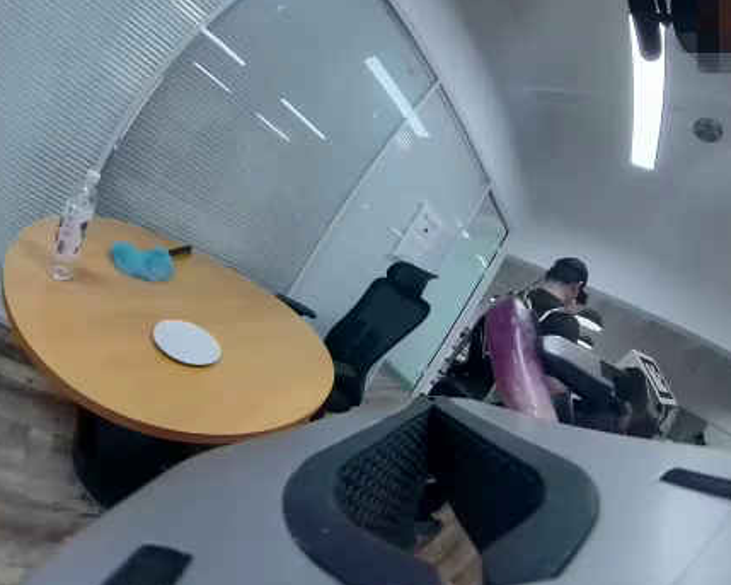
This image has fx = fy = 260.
camera to the point at (551, 261) distance pls
[m] Number only.
Answer: 2.43
camera to the point at (351, 224) distance pls
[m] Number only.
Answer: 1.58
camera to the sheet at pixel (425, 236) distance pls
[m] Number only.
Answer: 1.97
camera to the point at (348, 335) distance pls
[m] Number only.
Answer: 1.43
camera to the point at (299, 84) distance pls
[m] Number only.
Answer: 1.05
camera to the point at (532, 169) distance pls
[m] Number only.
Answer: 2.35
I want to know how far the point at (266, 272) is from the camera. [m] Number only.
Answer: 1.42
How far does the camera sit from the point at (452, 31)? [m] Number only.
Answer: 1.22
